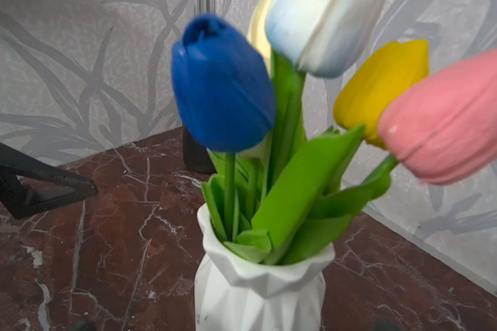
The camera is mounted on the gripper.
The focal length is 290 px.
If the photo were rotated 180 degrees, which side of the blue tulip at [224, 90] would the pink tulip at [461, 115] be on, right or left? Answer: Left.
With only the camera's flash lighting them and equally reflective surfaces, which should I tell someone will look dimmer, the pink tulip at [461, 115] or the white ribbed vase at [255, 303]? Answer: The white ribbed vase.
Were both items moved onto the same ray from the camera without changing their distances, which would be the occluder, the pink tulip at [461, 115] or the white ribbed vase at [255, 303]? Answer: The pink tulip.
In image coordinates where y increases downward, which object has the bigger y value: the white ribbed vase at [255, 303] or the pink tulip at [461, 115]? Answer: The white ribbed vase.
